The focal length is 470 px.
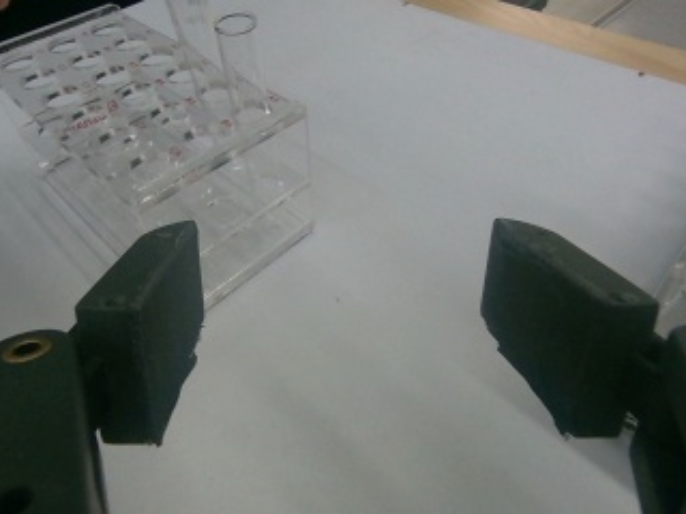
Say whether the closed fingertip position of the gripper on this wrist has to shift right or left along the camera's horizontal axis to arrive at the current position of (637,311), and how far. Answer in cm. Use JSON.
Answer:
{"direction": "right", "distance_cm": 4.4}

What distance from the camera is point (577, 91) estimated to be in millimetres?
323

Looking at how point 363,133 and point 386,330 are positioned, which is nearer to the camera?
point 386,330

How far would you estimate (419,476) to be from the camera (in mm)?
164

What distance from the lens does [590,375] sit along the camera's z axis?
0.08 meters

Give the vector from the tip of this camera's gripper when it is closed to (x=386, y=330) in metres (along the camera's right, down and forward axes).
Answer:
(0.018, 0.023, 0.089)

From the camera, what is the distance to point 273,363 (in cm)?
19.1

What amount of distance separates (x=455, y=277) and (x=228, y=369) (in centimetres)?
11.1

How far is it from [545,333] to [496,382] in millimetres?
110

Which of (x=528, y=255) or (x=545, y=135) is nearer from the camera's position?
(x=528, y=255)

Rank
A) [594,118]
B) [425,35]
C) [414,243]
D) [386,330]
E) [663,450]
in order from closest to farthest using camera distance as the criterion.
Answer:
[663,450], [386,330], [414,243], [594,118], [425,35]

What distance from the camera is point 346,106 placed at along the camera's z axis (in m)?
0.31

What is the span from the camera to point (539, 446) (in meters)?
0.17

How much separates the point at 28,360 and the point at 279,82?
302 mm

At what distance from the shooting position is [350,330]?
7.92 inches

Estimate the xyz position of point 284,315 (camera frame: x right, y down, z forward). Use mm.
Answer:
(-26, 26, 205)

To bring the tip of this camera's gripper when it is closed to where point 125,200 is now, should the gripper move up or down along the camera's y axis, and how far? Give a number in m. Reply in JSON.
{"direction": "up", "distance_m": 0.028}

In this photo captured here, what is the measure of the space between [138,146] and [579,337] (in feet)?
0.53

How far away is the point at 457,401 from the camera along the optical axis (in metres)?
0.18

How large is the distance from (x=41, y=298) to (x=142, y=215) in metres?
0.10

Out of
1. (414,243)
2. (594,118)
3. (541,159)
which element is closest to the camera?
(414,243)

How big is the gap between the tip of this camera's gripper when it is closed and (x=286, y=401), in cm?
8.6

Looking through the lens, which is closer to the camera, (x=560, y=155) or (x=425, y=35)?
(x=560, y=155)

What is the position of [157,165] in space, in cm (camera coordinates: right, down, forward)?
(-6.8, -3.3, 16.6)

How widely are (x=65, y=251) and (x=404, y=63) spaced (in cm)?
26.3

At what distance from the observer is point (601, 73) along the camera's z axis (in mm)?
336

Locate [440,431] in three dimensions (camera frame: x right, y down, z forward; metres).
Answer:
(0.036, 0.064, 0.174)
